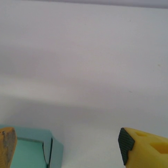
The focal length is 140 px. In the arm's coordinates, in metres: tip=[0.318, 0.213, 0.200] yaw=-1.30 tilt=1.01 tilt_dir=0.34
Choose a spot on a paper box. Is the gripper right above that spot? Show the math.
Paper box: at (34, 147)
Where the gripper would land: (79, 155)
Gap right in the picture ≈ -0.084 m
Gap up in the picture ≈ 0.014 m
Picture right, in the arm's axes = (cos(yaw), sin(yaw)) = (cos(-1.30), sin(-1.30)) = (0.267, -0.964)
Picture up, in the arm's axes = (-sin(yaw), cos(yaw)) = (0.964, 0.267)
Move = gap right × picture right + gap up × picture up = -0.084 × (0.267, -0.964) + 0.014 × (0.964, 0.267) = (-0.009, 0.085) m
Goal = tip + move = (0.318, 0.213) + (-0.009, 0.085) = (0.309, 0.298) m
Length of the move = √((-0.009)² + 0.085²) = 0.085 m
Lined up (within 0.02 m)? 0.085 ≥ 0.02, so no
